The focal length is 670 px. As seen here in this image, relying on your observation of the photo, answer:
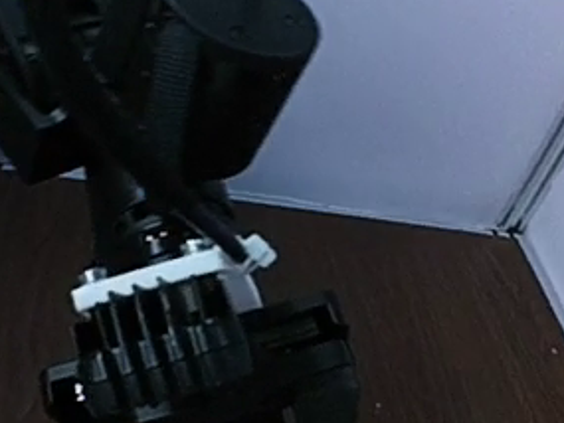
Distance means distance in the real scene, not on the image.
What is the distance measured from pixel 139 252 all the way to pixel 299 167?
620mm

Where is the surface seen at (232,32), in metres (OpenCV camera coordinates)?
(-0.015, -0.054, 0.198)

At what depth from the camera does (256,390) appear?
19.4 cm

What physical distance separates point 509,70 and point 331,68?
8.99 inches

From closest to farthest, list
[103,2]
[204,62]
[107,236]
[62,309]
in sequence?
[204,62] → [107,236] → [103,2] → [62,309]

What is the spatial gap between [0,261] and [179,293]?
523mm

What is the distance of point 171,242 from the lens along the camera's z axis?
231 millimetres

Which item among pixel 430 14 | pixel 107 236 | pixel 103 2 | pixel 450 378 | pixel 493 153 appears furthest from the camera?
pixel 493 153

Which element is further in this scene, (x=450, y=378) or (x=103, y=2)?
(x=450, y=378)

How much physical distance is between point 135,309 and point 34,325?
0.468 meters

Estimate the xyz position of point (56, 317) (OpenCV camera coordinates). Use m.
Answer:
(-0.203, 0.096, 0.579)

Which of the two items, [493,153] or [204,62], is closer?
[204,62]

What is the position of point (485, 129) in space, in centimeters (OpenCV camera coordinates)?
(26.6, -10.6, 84.6)

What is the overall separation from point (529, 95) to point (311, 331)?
0.711 meters

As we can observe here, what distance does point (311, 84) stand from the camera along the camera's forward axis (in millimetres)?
764

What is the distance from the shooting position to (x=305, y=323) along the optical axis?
21.1 centimetres

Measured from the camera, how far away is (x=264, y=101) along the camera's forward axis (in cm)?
21.3

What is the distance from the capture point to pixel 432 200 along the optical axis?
917mm

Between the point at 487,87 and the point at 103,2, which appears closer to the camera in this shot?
the point at 103,2

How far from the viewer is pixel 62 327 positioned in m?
0.575

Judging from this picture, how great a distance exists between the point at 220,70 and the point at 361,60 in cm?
58.0

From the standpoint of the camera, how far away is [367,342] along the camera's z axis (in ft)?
2.208

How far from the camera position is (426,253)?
814 millimetres
